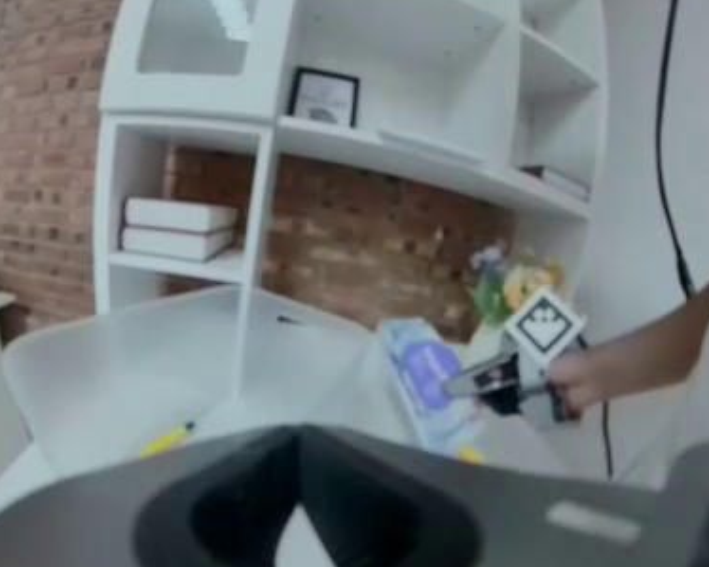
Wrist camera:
The box seen at (120, 366) has a depth from the camera of 0.272 metres.
Of the spot at pixel (148, 313) and the spot at pixel (529, 255), the one sitting further away is the spot at pixel (529, 255).
The 3D distance between the spot at pixel (529, 255) and the box seen at (120, 366) comes to 0.831 metres.
